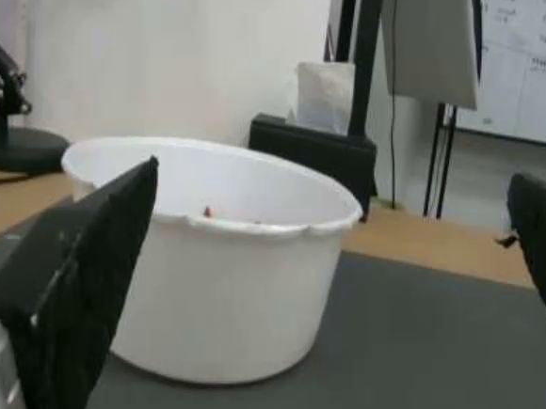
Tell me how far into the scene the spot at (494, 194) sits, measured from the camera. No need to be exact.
Roughly 295 cm.
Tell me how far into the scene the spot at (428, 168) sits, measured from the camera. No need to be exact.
Roughly 293 cm.
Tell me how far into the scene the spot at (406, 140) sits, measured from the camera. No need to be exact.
Roughly 294 cm.
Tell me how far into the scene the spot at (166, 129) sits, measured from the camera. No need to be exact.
Roughly 85 cm.
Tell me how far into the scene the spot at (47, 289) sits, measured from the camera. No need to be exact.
Roughly 8 cm.
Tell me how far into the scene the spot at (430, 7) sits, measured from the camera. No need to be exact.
Roughly 177 cm.
